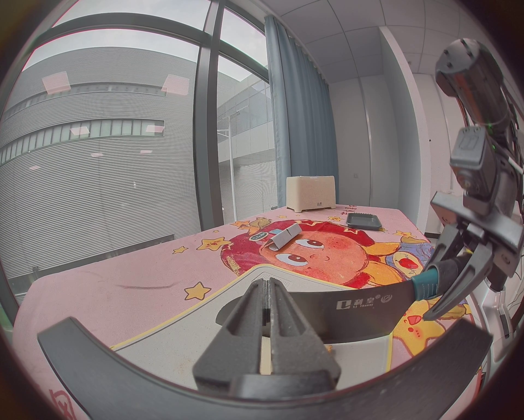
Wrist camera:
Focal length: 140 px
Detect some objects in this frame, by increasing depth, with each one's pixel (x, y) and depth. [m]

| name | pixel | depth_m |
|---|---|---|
| dark gray tray | [360, 221] | 0.407 |
| beige toaster | [303, 193] | 0.614 |
| blue curtain | [305, 142] | 1.069 |

